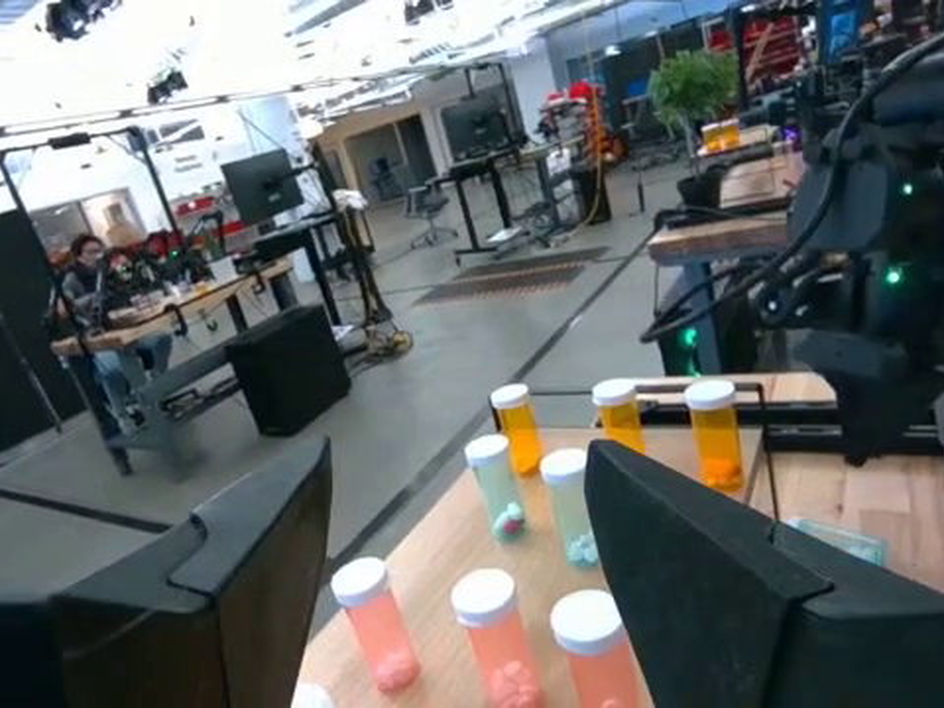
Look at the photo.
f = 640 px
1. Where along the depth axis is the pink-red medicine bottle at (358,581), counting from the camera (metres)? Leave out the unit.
0.29
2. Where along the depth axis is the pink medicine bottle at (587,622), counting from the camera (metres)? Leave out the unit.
0.23
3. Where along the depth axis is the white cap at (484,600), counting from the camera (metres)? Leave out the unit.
0.26
